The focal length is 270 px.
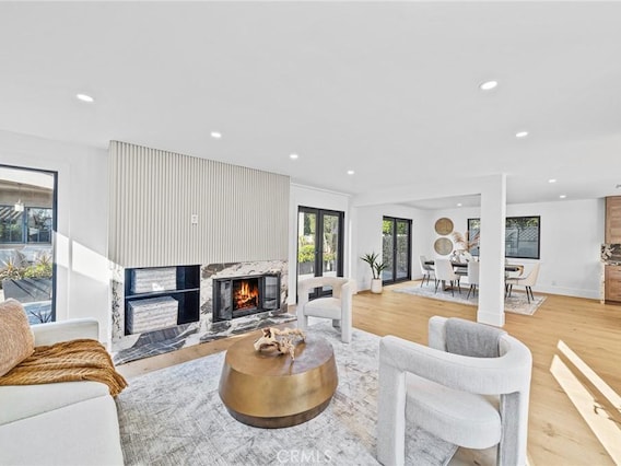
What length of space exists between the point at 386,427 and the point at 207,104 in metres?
2.67

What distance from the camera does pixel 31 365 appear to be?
1830 mm

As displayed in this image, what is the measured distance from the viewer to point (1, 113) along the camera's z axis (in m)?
2.62

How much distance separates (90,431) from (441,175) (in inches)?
195

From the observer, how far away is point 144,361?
3042 mm

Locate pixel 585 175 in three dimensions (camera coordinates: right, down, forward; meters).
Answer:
(4.40, -0.91, 4.11)

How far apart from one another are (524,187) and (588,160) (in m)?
1.86

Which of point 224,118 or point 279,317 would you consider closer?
point 224,118

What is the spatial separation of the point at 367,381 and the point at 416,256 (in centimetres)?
704

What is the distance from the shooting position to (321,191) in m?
6.04

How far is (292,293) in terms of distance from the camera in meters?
5.53

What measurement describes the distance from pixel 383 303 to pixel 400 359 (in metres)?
4.29

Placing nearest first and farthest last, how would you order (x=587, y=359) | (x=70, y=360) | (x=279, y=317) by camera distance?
(x=70, y=360)
(x=587, y=359)
(x=279, y=317)

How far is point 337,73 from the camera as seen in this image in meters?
1.79

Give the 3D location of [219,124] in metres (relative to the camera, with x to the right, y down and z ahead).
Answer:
(-0.89, -1.07, 2.72)

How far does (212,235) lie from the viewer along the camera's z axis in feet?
13.6

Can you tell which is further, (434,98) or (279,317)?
(279,317)

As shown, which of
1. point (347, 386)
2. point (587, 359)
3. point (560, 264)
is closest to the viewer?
point (347, 386)

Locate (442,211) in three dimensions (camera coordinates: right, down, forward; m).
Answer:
(4.43, -0.71, 8.85)

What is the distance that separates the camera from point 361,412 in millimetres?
2072

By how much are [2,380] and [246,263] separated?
296cm

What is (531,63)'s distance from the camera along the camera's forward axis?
5.22ft

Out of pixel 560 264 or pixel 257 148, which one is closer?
pixel 257 148
